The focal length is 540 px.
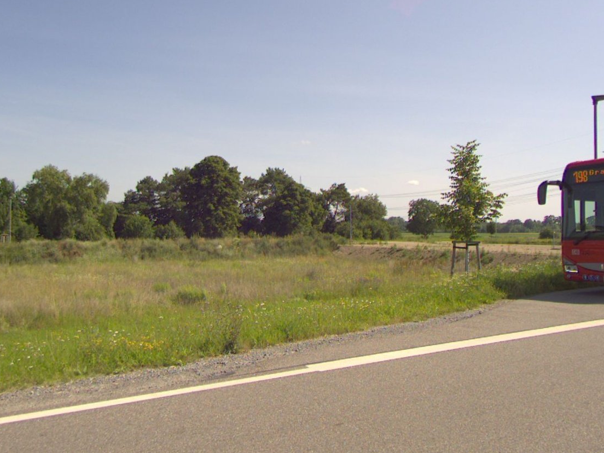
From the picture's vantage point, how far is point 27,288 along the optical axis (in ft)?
85.5

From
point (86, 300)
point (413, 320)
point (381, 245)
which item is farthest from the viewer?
point (381, 245)

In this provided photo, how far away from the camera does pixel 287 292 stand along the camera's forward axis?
28341 millimetres

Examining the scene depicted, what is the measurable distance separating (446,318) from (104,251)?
44583mm

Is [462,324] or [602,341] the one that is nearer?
[602,341]

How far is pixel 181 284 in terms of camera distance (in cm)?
2571

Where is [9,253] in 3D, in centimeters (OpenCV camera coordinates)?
(-2523, 224, 4360)

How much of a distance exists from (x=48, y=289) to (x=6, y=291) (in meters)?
2.11

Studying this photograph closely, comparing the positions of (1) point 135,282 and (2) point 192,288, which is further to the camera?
(1) point 135,282

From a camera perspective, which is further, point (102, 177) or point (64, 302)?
point (102, 177)

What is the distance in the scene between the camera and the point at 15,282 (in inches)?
1080

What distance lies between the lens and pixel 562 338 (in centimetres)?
731

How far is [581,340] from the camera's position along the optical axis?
7.10 meters

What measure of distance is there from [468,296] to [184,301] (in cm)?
1555

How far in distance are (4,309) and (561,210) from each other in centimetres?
1925

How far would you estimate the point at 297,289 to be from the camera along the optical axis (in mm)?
28487

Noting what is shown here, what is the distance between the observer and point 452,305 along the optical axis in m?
10.4

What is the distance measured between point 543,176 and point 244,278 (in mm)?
22158

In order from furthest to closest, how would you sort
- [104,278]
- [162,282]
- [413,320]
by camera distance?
1. [104,278]
2. [162,282]
3. [413,320]

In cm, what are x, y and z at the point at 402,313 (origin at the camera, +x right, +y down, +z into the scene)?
(160, 136, 918)

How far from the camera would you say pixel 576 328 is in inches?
313

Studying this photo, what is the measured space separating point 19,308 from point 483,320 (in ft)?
58.9

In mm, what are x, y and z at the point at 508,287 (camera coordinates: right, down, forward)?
(4473, 1288, 12712)
